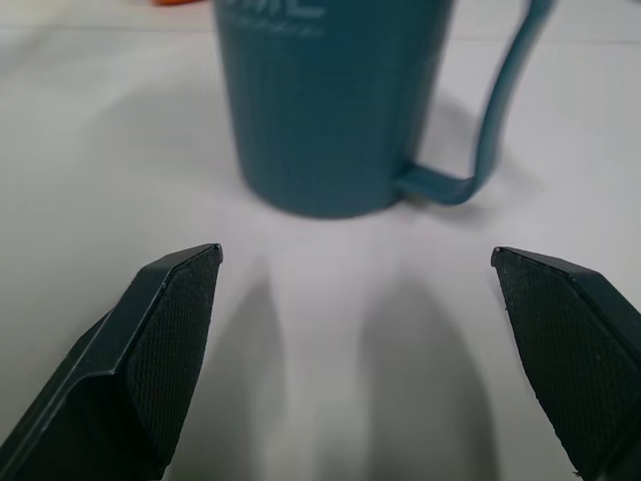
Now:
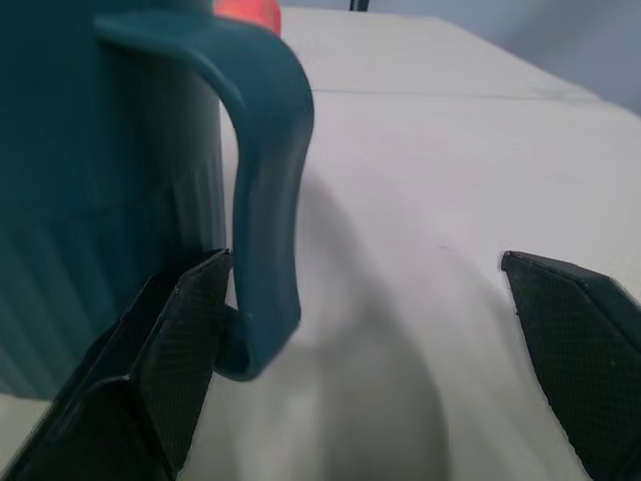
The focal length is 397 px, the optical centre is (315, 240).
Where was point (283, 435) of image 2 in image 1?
[455, 253]
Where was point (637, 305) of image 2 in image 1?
on the gripper
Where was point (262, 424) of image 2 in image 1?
[439, 246]
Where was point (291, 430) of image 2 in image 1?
[460, 251]
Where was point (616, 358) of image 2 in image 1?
on the gripper
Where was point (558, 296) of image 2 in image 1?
on the gripper
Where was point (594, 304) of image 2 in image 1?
on the gripper
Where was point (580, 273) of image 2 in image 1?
on the gripper
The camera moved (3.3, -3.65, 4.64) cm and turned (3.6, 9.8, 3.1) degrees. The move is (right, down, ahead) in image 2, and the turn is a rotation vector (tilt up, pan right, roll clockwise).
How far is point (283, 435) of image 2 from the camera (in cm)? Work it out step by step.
In image 1: (455, 253)
Lens distortion: small
With the camera's turn undone = (455, 253) rotated by (-3.6, -9.8, -3.1) degrees = (384, 271)
Shift in y = 271 - 435 = -164 px
Pixels from centre = 271 - 240 = 31 px
Depth = (focal length * move down - pixels from centre * move ahead) / shift = (397 * (-3.65) - 31 * 4.64) / (-164) = (-1449.05 - 143.84) / (-164) = -1592.89 / (-164) = 9.7 cm
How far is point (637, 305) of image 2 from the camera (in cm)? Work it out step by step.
In image 1: it moves with the camera, so can't triangulate
Estimated depth: about 6.8 cm
